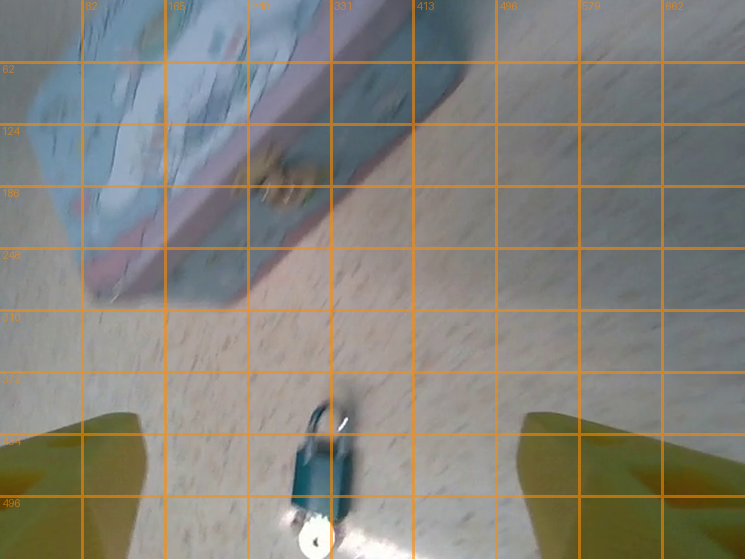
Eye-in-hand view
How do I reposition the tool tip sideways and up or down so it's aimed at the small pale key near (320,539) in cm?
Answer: 0.3 cm to the left; 13.6 cm down
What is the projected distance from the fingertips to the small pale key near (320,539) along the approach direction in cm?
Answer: 7.3 cm
